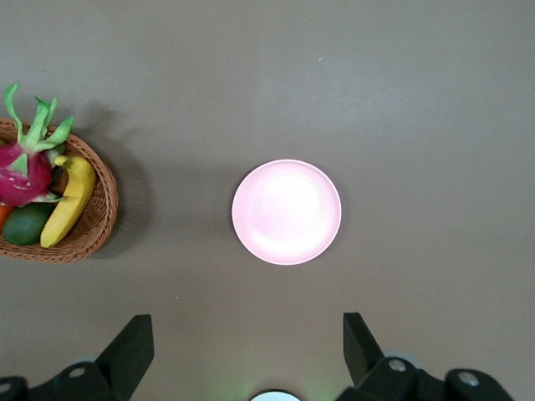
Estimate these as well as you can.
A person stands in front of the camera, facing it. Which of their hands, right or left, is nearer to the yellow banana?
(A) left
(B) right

(B)

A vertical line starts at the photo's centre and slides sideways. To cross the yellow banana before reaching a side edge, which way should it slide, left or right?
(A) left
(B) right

(A)

